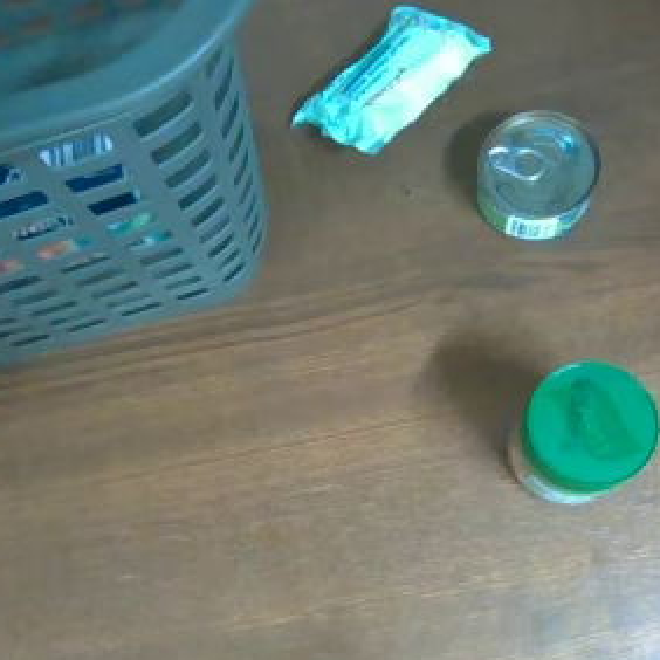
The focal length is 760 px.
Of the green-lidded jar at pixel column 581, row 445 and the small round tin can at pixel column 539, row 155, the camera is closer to the green-lidded jar.
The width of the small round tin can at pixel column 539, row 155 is 3 inches.
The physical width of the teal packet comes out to 2 inches.
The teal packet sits 20 inches from the camera.
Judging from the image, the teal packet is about 4 inches long.
